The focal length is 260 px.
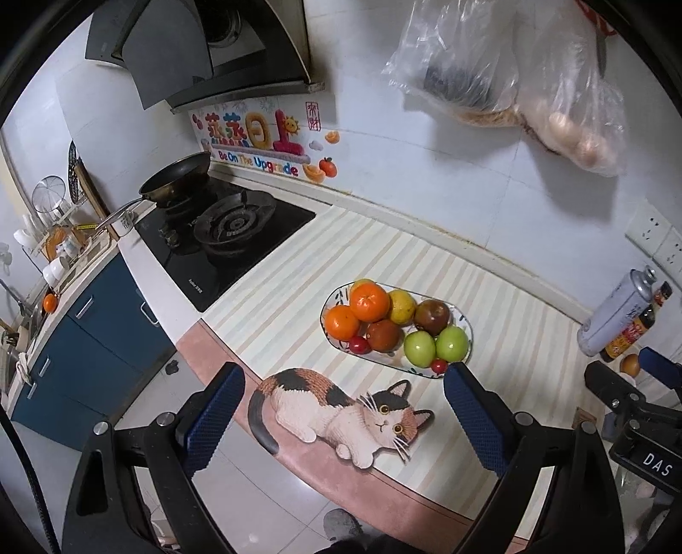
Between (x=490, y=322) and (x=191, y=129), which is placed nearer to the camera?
(x=490, y=322)

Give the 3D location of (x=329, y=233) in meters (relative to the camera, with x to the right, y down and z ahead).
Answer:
(-0.035, -0.144, 0.659)

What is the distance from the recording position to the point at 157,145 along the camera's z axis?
2.671 feet

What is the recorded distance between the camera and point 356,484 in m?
0.32

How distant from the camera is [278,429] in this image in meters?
0.38

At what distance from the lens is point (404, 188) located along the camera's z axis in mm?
563

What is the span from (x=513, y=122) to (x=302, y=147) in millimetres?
551

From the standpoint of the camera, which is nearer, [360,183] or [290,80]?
[290,80]

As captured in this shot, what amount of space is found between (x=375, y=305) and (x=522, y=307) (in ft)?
1.16

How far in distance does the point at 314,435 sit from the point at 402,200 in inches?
21.00

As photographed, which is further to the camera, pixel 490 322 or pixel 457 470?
pixel 490 322

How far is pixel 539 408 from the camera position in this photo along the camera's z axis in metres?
0.34

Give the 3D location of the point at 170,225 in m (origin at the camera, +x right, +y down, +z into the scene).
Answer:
(-0.615, -0.229, 0.767)

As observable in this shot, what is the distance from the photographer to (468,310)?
1.606ft

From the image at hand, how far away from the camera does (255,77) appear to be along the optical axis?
1.433ft

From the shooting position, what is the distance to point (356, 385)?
1.373 ft

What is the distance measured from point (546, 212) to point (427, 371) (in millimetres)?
375
